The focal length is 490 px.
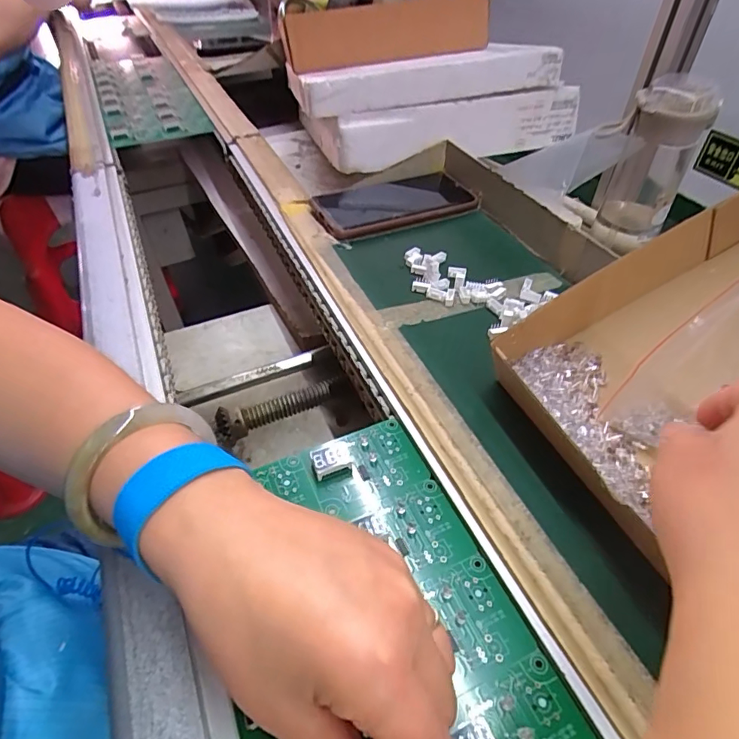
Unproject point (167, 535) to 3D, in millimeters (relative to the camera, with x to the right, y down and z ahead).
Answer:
(-75, 61, 180)

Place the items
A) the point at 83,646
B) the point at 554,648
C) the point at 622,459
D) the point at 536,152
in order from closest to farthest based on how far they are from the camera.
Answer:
the point at 554,648, the point at 622,459, the point at 83,646, the point at 536,152

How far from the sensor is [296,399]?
16.95 inches

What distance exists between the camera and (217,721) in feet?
0.68

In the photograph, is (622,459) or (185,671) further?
(622,459)

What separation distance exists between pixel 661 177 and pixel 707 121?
0.289ft

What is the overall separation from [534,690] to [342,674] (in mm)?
121

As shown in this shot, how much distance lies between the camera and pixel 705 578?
121mm

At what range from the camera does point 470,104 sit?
547mm

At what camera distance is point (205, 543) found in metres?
0.17

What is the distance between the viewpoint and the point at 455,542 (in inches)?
10.56

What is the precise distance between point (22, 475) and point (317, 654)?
201 millimetres

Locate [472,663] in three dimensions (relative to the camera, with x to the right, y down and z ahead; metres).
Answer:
(0.048, 0.138, 0.228)

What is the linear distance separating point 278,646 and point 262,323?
0.44 meters

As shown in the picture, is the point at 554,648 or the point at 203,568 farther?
the point at 554,648

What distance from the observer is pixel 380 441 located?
0.32 metres

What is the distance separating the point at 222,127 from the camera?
0.71 metres

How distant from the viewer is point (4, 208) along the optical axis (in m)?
1.29

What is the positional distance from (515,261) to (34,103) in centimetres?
131.6

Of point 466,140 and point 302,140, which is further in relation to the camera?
point 302,140

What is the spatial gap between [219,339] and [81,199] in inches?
8.45

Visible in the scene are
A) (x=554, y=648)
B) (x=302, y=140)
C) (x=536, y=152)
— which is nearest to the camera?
(x=554, y=648)

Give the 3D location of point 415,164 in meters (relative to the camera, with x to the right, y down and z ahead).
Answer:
(0.052, -0.235, 0.557)
